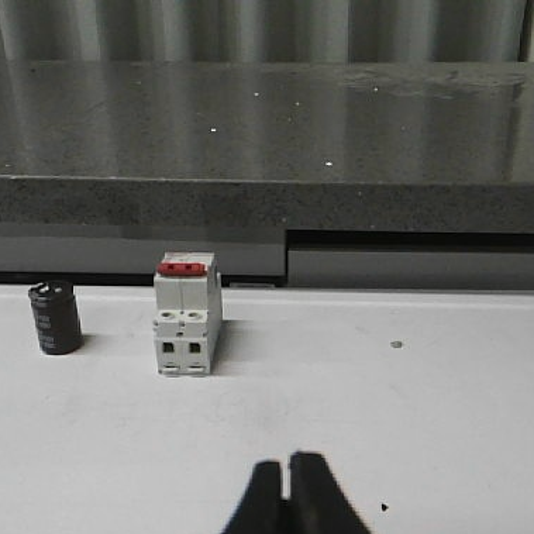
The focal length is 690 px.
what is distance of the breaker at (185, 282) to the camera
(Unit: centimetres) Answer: Maybe 45.2 centimetres.
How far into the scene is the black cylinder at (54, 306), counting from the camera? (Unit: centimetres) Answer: I'd say 47.6 centimetres.
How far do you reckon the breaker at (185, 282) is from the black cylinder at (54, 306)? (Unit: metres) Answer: Looks like 0.097 metres.
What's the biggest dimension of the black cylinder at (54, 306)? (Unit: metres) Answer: Around 0.051 metres, longest side.
